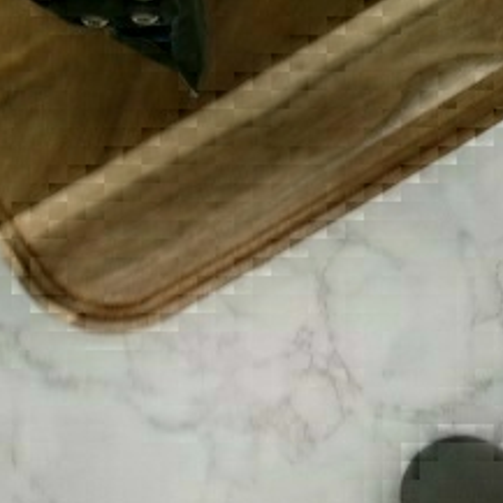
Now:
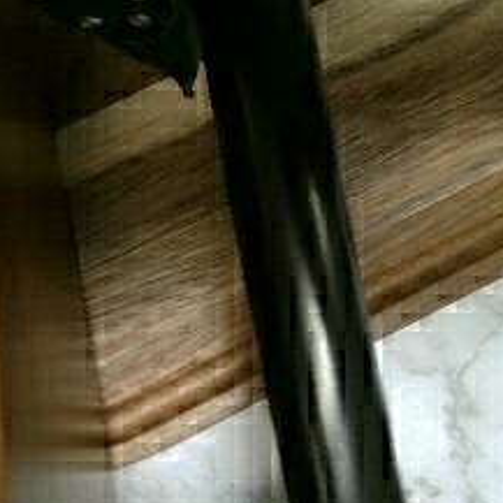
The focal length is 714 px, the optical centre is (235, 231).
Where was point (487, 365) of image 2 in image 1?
[337, 267]
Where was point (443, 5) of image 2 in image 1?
[297, 83]
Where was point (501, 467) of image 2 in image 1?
[347, 319]
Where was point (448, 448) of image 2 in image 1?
[318, 311]
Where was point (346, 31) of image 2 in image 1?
[247, 100]
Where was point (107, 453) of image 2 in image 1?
[142, 320]
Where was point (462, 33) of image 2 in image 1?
[307, 97]
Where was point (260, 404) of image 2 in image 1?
[219, 294]
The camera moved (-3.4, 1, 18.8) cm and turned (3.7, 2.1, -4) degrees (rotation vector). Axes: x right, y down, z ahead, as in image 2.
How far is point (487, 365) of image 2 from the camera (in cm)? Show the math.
Match in image 1: (337, 267)
Lens distortion: small
Without the rotation = (337, 267) rotated by (-3.7, -2.1, 4) degrees = (307, 319)
Parallax in x = 307 − 487 = -180 px
Pixels from centre = 307 − 235 = 72 px
Depth = (focal length × move right − pixels from centre × move ahead) / parallax = (714 × (-3.4) − 72 × 18.8) / (-180) = (-2427.6 − 1353.6) / (-180) = -3781.2 / (-180) = 21.0 cm
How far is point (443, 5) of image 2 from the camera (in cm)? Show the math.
Match in image 1: (297, 83)
Lens distortion: small
Without the rotation = (297, 83) rotated by (-3.7, -2.1, 4) degrees = (279, 135)
Parallax in x = 279 − 443 = -164 px
Pixels from centre = 279 − 235 = 44 px
Depth = (focal length × move right − pixels from centre × move ahead) / parallax = (714 × (-3.4) − 44 × 18.8) / (-164) = (-2427.6 − 827.2) / (-164) = -3254.8 / (-164) = 19.8 cm
